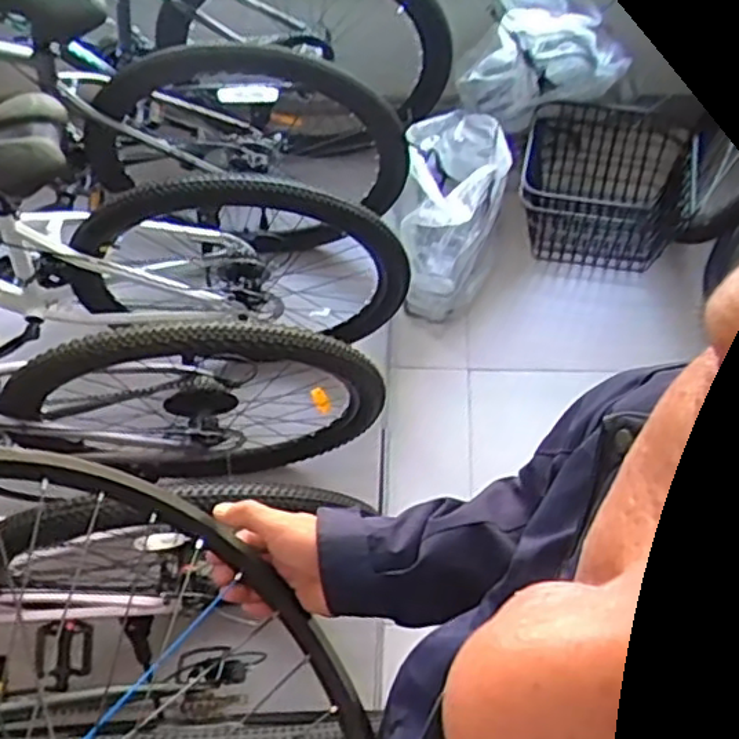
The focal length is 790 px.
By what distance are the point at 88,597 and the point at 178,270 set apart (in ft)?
1.953

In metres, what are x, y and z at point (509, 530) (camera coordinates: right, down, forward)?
(0.105, 0.120, 0.589)

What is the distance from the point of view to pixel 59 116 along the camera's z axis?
112.6 centimetres

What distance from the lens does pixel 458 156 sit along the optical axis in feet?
5.141

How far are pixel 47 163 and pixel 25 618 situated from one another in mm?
686

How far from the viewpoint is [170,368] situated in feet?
4.289

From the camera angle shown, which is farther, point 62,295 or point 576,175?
point 576,175

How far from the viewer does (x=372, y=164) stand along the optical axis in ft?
5.119

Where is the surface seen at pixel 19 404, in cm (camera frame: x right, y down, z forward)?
(-55.5, 5.6, 124.6)

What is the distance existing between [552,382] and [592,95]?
23.55 inches

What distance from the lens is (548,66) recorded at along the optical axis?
1530 mm

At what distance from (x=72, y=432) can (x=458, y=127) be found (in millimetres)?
902

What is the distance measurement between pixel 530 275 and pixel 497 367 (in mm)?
224

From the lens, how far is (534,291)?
5.637 feet

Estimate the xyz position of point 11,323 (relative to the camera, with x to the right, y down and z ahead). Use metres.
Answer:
(-0.687, -0.089, 1.509)

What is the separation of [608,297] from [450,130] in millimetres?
502

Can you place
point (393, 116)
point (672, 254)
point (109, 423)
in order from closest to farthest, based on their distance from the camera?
point (109, 423), point (393, 116), point (672, 254)

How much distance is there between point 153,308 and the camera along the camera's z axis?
5.001ft

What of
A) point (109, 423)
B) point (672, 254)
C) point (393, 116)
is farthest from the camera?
point (672, 254)

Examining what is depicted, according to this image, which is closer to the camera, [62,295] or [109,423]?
[109,423]

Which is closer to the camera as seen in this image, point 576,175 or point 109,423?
point 109,423

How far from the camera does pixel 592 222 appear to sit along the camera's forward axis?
66.67 inches

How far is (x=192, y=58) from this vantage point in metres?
1.335
